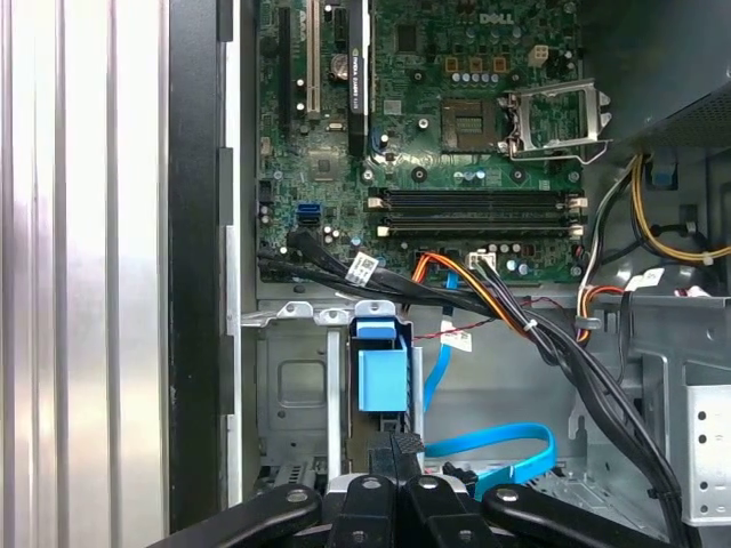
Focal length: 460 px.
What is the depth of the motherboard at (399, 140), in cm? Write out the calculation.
Physical size ≈ 23.2 cm
Edge pixels: (261, 140), (583, 142)
Apparent size = √((583 − 261)² + (142 − 140)²) = 322 px
Distance = focal length × physical size / apparent size = 460 × 23.2 / 322 = 33.1 cm
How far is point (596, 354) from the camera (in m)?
0.302
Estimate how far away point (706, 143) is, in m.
0.308
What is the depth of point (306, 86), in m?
0.330
